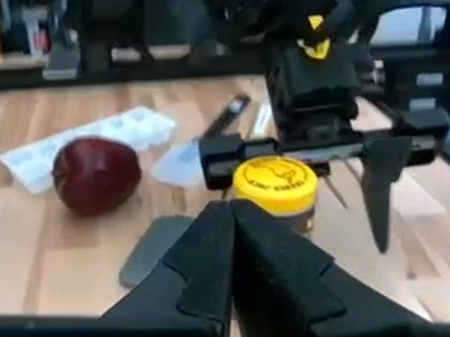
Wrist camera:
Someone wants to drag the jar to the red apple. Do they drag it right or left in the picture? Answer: left
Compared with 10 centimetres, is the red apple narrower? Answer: yes
